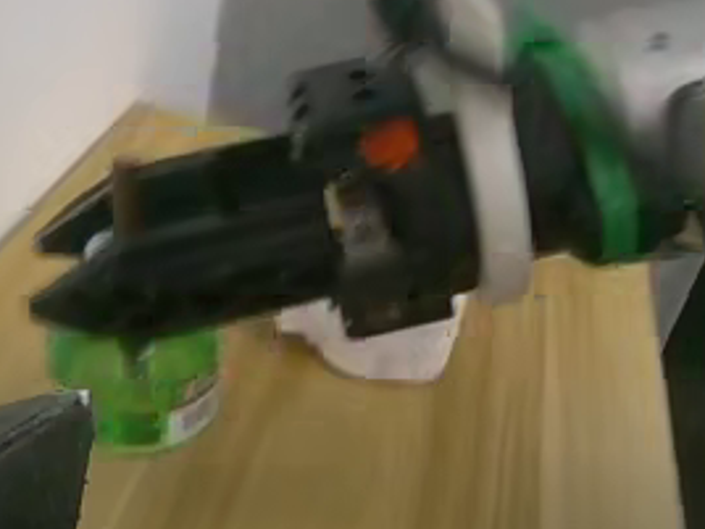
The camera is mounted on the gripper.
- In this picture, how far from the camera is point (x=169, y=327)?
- 10.4 inches
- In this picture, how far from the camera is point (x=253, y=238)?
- 10.0 inches
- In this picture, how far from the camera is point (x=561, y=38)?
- 10.2 inches
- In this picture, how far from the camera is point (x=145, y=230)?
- 10.2 inches
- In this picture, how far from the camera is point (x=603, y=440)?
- 16.7 inches
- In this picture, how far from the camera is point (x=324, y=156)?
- 9.9 inches
